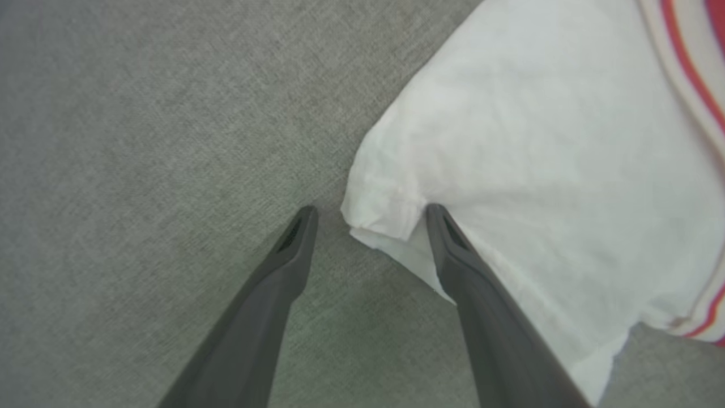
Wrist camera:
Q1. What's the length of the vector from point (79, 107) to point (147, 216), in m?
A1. about 0.05m

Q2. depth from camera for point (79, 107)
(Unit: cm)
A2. about 10cm

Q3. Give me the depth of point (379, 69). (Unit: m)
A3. about 0.09m

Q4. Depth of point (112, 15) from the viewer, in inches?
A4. about 4in

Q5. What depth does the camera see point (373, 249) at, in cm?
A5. about 10cm

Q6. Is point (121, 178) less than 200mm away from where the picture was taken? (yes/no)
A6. yes

